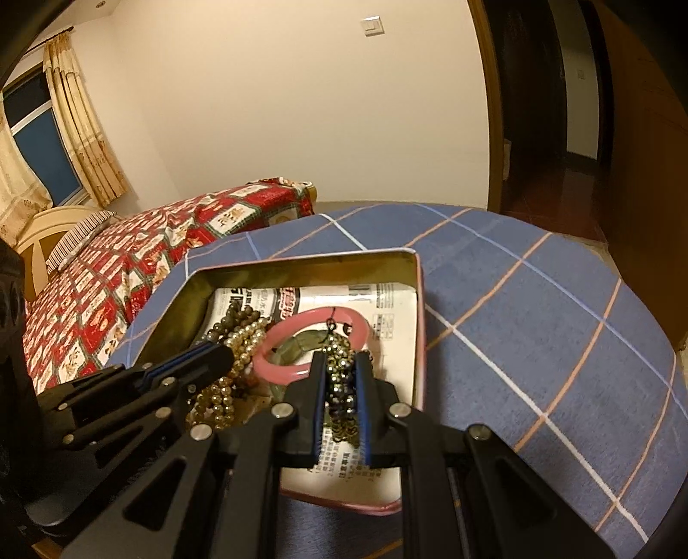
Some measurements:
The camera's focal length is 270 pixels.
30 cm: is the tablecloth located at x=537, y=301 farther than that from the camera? no
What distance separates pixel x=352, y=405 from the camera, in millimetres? roughly 105 mm
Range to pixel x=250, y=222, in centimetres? roughly 41.6 cm
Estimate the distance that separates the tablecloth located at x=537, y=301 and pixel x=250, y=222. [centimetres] roughly 41.4 cm
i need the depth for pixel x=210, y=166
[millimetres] roughly 1588 mm
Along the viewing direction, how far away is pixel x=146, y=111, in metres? roughly 1.312 m
